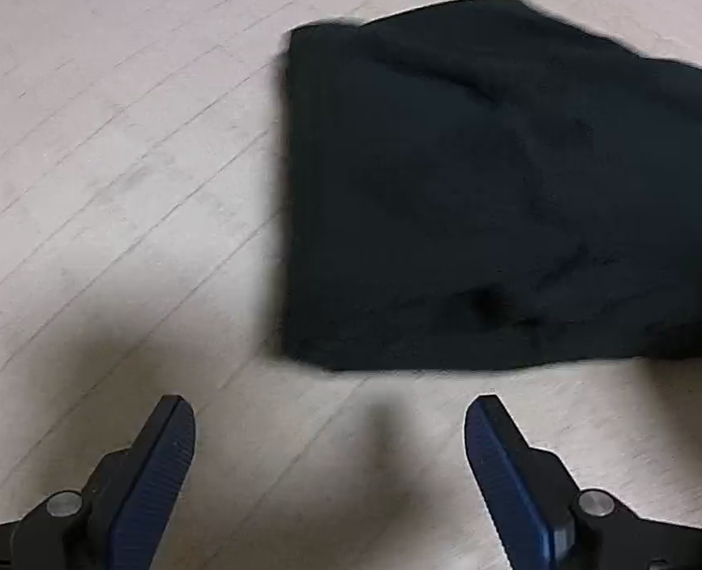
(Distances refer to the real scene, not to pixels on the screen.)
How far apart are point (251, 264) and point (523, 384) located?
11.0cm

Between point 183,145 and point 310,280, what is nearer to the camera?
point 310,280

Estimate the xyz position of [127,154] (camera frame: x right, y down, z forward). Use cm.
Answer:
(-10.3, -6.0, 20.8)

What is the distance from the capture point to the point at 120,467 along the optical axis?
0.275 ft

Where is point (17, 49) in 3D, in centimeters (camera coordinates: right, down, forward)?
(-21.6, -15.3, 24.5)

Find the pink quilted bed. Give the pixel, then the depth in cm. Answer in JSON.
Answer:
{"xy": [50, 212], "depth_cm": 19.0}

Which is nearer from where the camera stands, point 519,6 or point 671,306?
point 671,306

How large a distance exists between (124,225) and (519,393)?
0.168 metres

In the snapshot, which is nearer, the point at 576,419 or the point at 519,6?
the point at 576,419

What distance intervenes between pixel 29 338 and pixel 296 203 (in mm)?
115

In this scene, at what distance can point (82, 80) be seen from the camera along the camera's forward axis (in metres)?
0.231

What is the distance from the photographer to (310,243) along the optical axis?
0.162 metres

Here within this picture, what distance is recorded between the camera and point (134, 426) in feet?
0.497

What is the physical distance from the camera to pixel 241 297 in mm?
180

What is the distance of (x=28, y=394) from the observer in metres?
0.151

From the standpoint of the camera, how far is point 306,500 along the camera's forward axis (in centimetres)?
14.6

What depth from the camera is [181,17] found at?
261 mm

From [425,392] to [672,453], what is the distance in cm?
10.7
